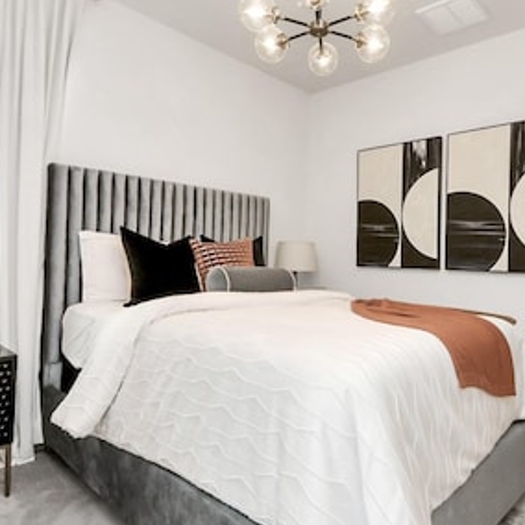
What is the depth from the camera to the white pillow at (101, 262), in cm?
268.0
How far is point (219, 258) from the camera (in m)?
2.89
